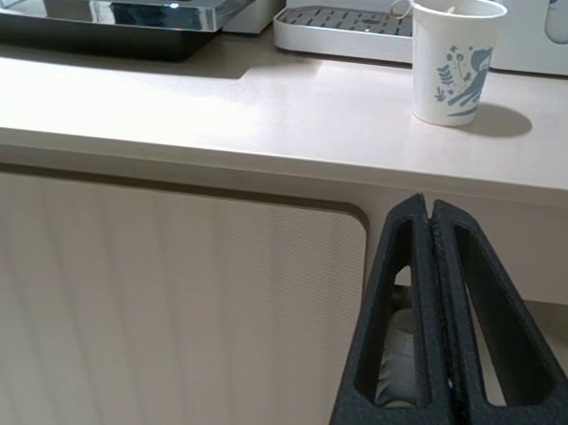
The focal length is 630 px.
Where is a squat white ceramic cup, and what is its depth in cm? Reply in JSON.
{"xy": [457, 19], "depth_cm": 45.5}
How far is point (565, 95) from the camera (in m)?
0.600
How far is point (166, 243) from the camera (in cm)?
48.5
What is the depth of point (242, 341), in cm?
53.6
